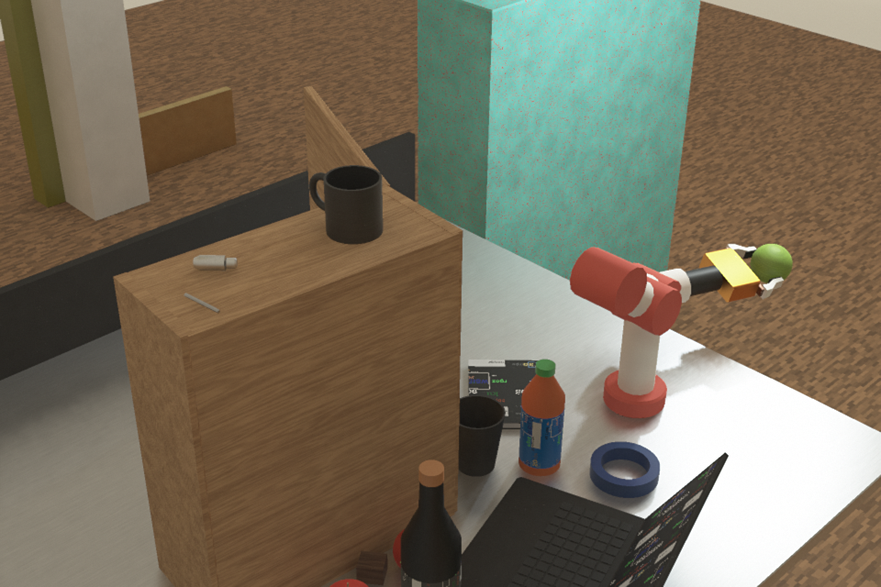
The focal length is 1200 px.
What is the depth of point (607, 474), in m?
1.847
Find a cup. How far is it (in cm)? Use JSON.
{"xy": [479, 440], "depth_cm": 182.7}
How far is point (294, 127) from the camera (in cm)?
502.7
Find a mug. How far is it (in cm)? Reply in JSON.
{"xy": [351, 206], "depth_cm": 149.7}
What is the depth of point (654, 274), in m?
2.103
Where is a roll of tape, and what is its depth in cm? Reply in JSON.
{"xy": [624, 484], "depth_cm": 182.7}
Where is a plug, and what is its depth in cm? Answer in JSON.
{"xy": [215, 262], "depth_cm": 145.5}
